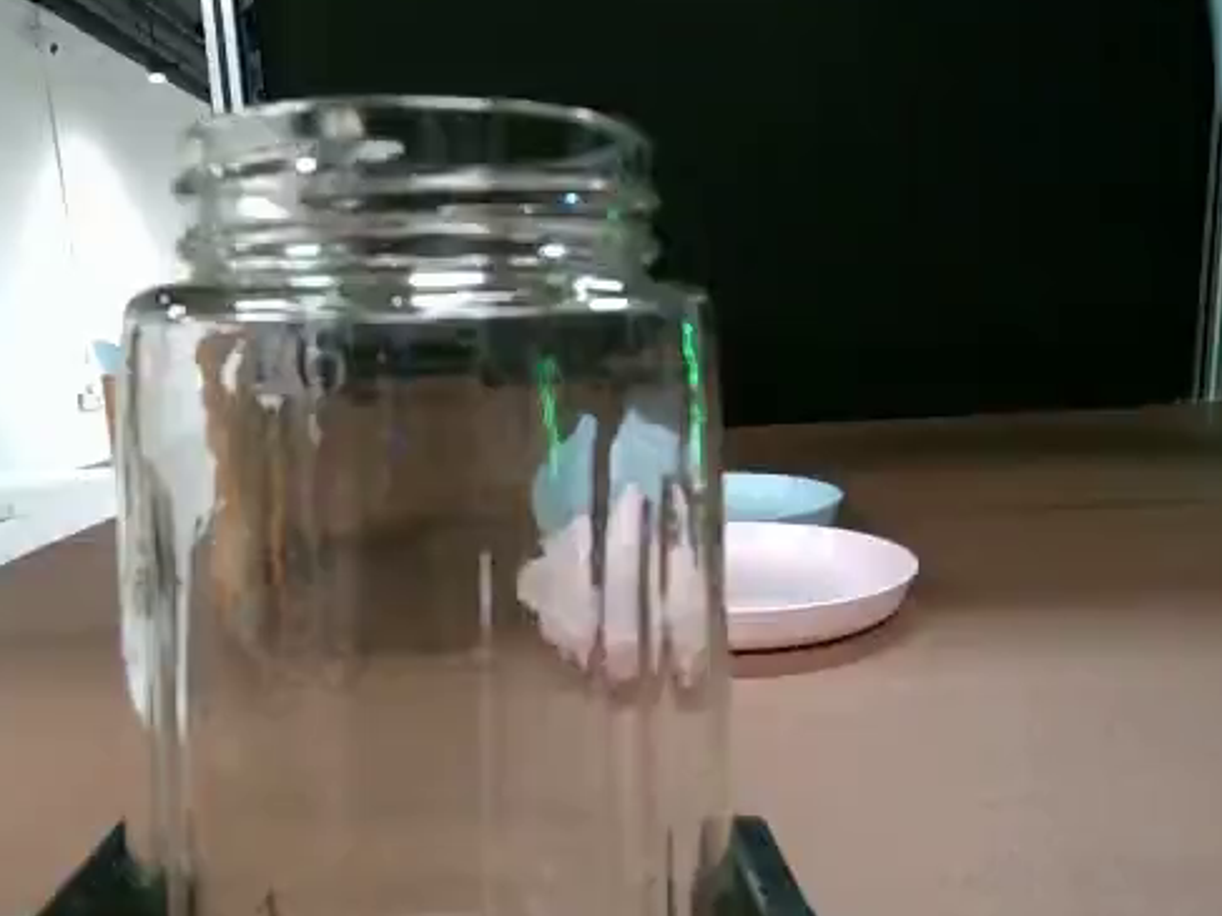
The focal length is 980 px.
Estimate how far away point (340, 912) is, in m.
0.114
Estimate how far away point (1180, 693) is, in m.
0.341
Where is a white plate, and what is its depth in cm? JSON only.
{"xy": [779, 578], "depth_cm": 50.9}
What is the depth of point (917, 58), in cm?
110.2
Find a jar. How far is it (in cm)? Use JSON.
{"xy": [422, 518], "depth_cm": 10.7}
